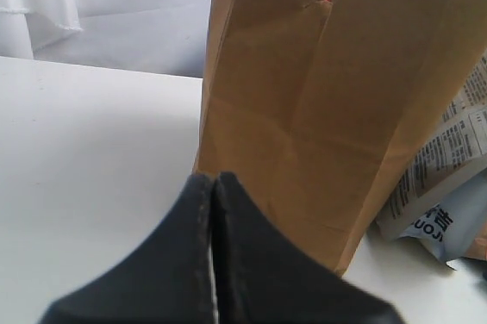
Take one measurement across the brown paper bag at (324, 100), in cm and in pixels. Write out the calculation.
True span ≈ 17.2 cm
Opposite edges: (204, 78), (437, 121)
Span in the image = √((437 − 204)² + (121 − 78)²) = 237 px
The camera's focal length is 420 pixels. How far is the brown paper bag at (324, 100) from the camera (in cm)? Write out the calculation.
Depth = focal length × true span / span in the image = 420 × 17.2 / 237 = 30.5 cm
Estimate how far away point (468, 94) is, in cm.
42.9
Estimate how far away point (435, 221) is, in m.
0.394
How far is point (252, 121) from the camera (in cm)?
32.8
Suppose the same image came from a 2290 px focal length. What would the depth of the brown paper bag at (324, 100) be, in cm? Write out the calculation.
Depth = focal length × true span / span in the image = 2290 × 17.2 / 237 = 166.2 cm
